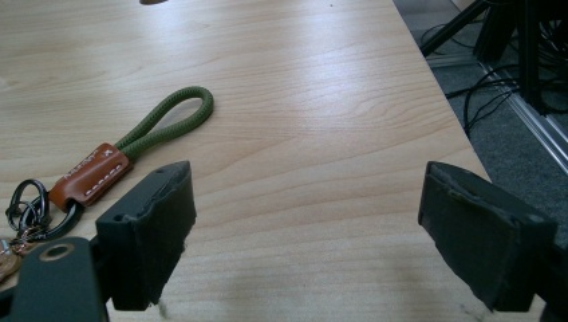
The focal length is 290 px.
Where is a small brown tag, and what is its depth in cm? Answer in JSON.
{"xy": [82, 187], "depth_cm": 14.6}
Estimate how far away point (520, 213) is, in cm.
6.1
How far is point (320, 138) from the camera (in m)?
0.159
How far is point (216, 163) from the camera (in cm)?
15.8
